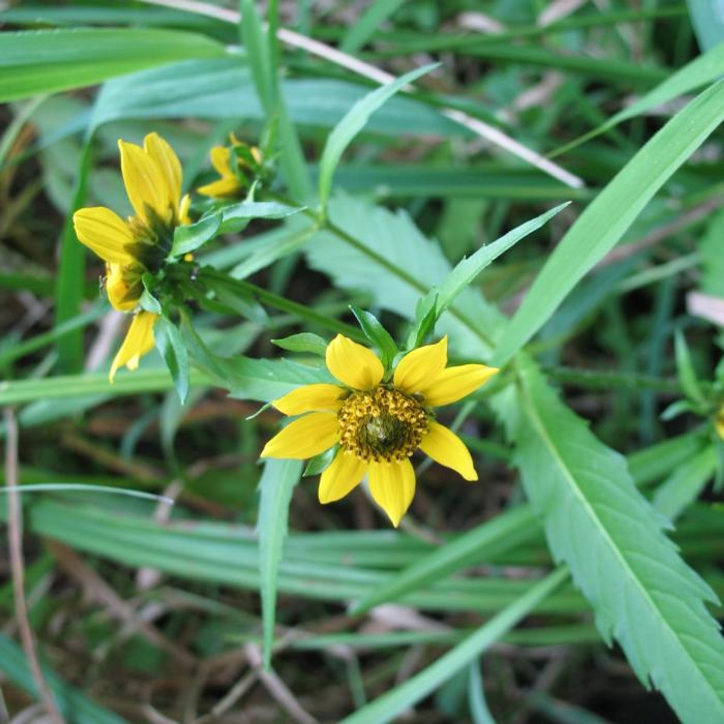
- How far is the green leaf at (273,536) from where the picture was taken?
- 0.230 m
